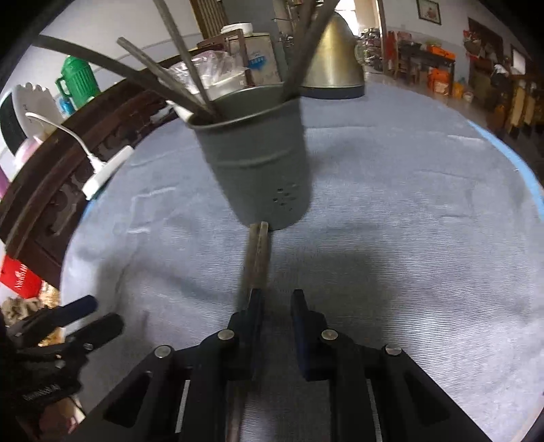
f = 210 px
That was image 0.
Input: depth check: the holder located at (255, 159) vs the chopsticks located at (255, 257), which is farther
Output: chopsticks
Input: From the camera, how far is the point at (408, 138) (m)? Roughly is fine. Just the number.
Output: 0.22
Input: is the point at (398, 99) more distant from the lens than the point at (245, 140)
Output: yes
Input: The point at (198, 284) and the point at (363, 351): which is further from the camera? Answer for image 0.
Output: point at (198, 284)
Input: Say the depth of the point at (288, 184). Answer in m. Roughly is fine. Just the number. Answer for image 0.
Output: 0.14
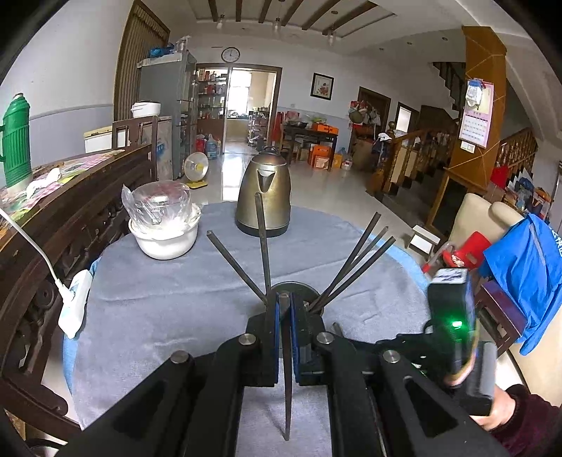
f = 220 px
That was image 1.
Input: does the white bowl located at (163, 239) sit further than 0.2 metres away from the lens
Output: yes
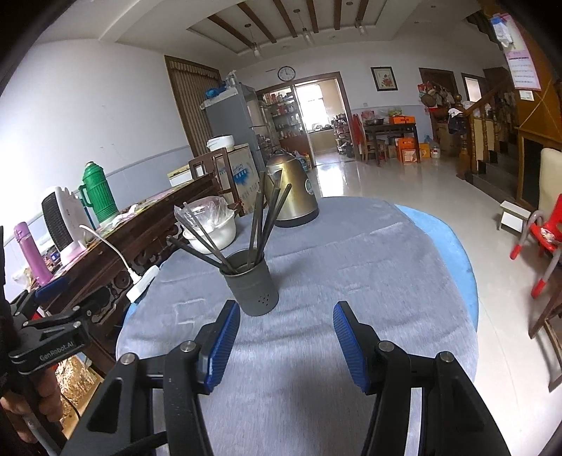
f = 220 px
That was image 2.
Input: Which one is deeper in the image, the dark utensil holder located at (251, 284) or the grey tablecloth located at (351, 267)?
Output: grey tablecloth
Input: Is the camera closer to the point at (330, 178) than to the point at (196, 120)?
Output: no
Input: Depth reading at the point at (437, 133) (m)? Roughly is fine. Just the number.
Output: 3.28
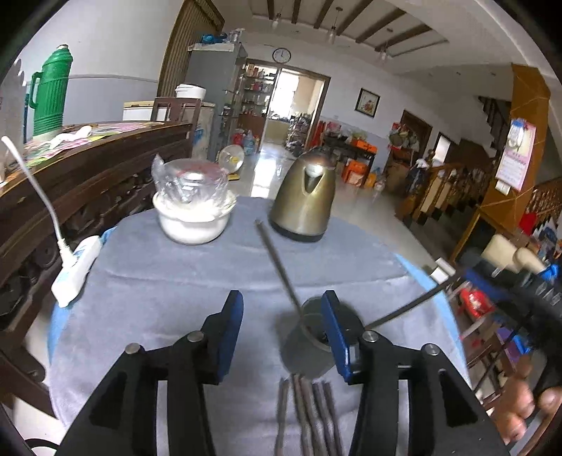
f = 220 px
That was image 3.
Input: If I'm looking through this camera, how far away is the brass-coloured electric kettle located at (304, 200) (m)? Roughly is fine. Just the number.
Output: 0.49
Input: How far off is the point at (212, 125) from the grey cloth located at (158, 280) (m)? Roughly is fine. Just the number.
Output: 2.51
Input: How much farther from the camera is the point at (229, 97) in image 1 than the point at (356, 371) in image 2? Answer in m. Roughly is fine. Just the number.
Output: 3.68
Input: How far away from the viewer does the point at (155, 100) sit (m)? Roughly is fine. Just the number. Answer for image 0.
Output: 0.43
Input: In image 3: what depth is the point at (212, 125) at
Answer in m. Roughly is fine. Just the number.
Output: 2.26
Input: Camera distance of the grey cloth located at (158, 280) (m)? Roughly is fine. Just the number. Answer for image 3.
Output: 0.33
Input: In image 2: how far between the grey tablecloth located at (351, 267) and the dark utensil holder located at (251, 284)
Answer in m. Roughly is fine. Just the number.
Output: 0.21
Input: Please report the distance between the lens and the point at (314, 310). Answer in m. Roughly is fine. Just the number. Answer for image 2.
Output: 0.35
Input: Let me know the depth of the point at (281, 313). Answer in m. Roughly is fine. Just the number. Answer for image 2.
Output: 0.37
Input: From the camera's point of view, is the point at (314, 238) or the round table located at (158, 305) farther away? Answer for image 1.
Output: point at (314, 238)
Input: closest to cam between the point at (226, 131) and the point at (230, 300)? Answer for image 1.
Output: point at (230, 300)
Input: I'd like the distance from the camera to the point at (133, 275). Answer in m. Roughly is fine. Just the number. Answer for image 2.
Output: 0.52
